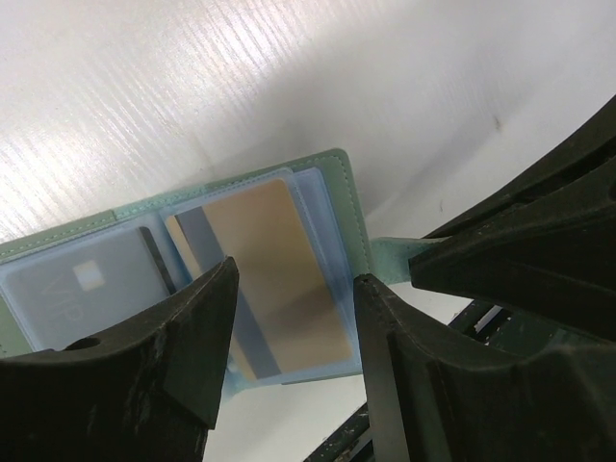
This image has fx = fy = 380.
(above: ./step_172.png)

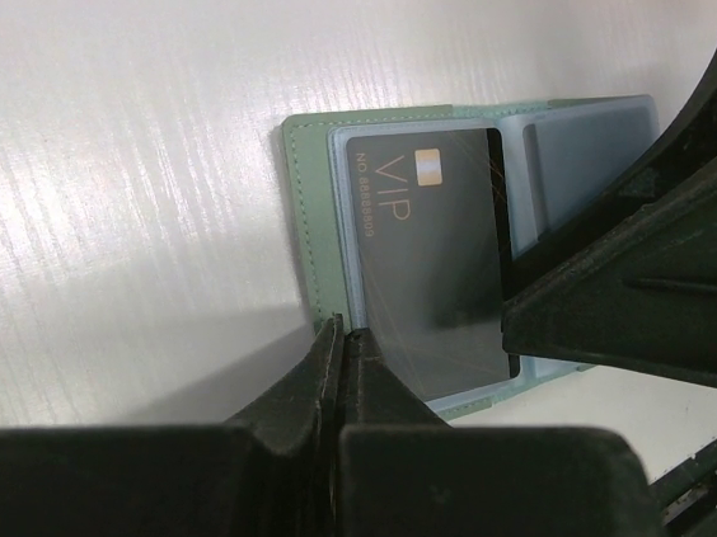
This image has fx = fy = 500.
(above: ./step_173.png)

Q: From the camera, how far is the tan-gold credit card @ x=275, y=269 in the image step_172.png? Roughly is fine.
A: About 16 centimeters from the camera.
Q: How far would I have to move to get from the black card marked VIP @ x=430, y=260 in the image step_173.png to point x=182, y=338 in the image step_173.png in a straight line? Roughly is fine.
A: Close to 8 centimeters.
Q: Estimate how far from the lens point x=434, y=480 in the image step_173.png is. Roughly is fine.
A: It's 3 centimeters away.
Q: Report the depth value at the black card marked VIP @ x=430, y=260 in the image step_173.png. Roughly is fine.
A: Somewhere near 16 centimeters.
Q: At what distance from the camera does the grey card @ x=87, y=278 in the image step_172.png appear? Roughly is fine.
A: 15 centimeters.
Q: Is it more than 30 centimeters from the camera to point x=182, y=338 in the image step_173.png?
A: No
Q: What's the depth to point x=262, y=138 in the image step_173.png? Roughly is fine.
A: Point x=262, y=138 in the image step_173.png sits about 14 centimeters away.
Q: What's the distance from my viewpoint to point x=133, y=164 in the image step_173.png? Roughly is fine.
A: About 13 centimeters from the camera.
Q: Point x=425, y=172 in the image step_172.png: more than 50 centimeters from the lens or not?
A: No
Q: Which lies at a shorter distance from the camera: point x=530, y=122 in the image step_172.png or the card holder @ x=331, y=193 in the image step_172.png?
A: The card holder @ x=331, y=193 in the image step_172.png is closer to the camera.
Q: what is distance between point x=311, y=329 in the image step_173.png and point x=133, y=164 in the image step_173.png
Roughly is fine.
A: They're about 7 centimeters apart.
